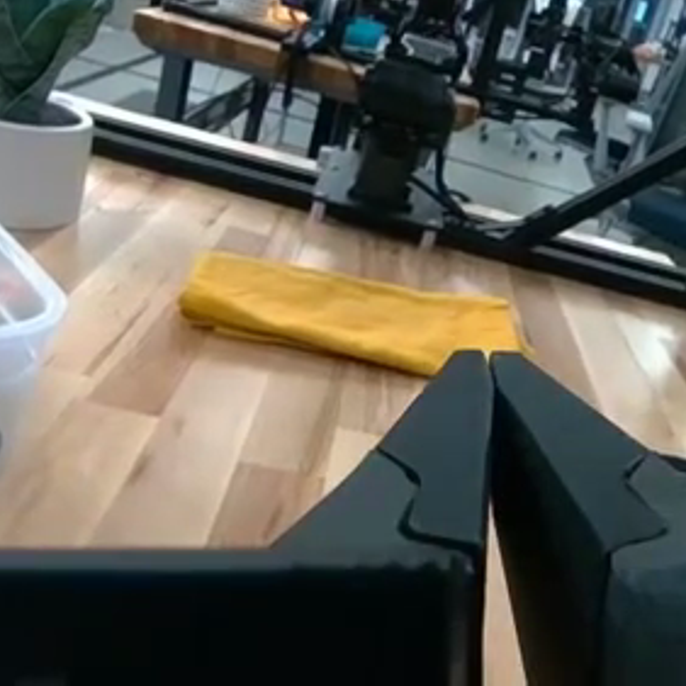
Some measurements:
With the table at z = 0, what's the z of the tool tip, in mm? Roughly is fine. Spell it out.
one hundred ninety millimetres

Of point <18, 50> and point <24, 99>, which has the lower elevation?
point <24, 99>

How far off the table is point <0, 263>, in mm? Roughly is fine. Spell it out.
seventy-nine millimetres

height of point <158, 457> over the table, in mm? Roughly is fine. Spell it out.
zero millimetres

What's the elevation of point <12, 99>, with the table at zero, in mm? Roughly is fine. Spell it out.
eighty-eight millimetres

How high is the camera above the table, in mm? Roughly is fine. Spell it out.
two hundred forty millimetres

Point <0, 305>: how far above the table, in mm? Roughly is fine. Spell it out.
sixty-four millimetres

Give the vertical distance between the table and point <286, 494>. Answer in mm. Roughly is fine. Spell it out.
zero millimetres

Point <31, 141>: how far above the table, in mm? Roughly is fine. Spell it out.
sixty-seven millimetres

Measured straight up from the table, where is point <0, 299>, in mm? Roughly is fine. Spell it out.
sixty-six millimetres

